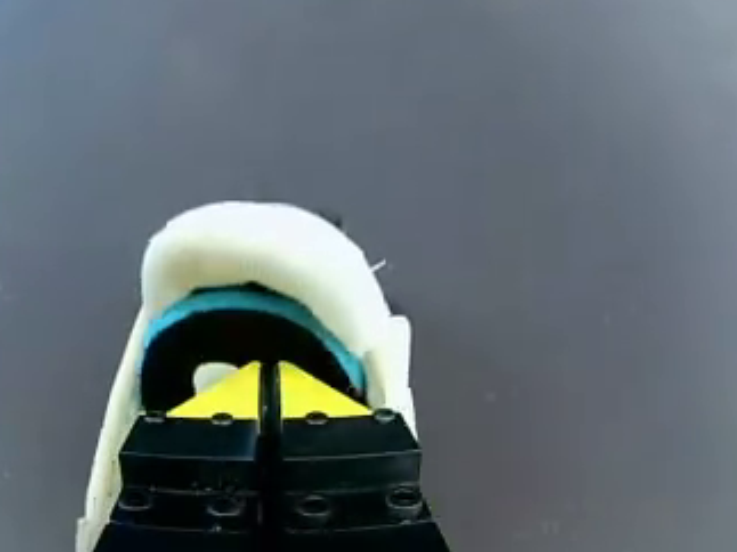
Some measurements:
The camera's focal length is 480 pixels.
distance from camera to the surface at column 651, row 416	202 mm.
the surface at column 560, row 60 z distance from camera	256 mm.
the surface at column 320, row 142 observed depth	225 mm.
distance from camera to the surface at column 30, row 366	179 mm.
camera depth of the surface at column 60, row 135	212 mm.
